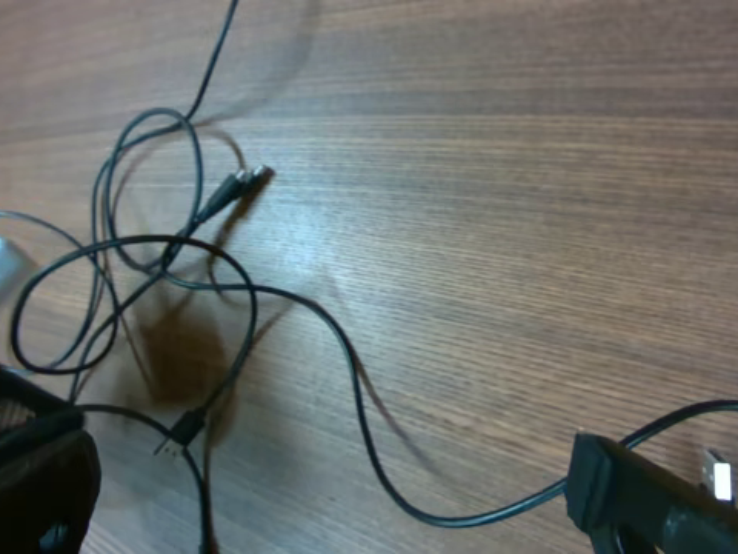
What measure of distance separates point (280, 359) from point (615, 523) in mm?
204

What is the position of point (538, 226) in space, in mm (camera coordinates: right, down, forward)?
(75, -22, 224)

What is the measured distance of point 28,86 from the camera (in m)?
0.432

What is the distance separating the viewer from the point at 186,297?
0.306 metres

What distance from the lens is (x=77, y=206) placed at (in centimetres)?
37.0

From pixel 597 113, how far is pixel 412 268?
106 mm

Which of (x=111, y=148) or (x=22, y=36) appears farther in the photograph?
(x=22, y=36)

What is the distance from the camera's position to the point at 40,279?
354 millimetres

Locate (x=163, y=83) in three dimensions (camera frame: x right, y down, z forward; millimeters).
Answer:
(-148, -139, 350)

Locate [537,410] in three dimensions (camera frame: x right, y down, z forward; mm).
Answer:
(70, 56, 212)

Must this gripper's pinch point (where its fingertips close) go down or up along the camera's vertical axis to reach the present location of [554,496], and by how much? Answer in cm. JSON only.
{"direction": "down", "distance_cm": 5.3}

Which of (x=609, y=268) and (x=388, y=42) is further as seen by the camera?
(x=388, y=42)

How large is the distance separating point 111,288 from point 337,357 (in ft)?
0.611

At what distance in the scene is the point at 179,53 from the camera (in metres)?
0.349

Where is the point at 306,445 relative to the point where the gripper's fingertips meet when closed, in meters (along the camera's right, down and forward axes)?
(-0.027, 0.052, 0.159)

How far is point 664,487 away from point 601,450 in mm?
16

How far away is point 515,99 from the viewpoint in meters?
0.238

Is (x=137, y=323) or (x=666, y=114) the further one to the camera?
(x=137, y=323)

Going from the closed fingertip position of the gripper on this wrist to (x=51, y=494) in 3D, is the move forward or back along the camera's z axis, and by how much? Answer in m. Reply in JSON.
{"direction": "back", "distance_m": 0.018}

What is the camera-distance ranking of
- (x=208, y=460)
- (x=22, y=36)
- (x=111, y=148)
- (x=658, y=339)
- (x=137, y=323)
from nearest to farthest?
(x=658, y=339) < (x=208, y=460) < (x=137, y=323) < (x=111, y=148) < (x=22, y=36)

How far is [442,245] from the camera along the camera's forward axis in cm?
24.2

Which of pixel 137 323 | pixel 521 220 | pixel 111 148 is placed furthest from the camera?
pixel 111 148

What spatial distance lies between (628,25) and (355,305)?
6.93 inches

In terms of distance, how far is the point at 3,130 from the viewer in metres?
0.438

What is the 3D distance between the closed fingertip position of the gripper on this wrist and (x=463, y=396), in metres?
0.141

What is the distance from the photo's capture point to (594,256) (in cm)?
21.3

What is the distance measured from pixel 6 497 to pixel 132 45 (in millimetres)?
395
